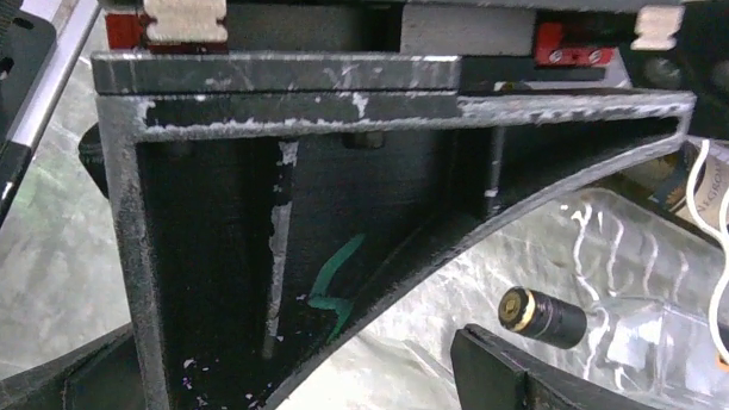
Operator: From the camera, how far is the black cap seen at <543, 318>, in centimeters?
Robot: 30.7 cm.
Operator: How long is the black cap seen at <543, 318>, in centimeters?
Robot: 5.4 cm.
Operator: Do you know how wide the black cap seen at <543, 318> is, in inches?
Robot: 1.1 in.
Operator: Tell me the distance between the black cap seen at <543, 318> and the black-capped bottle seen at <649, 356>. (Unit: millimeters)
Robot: 103 mm.
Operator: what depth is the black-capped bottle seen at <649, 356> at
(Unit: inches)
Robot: 13.7 in.
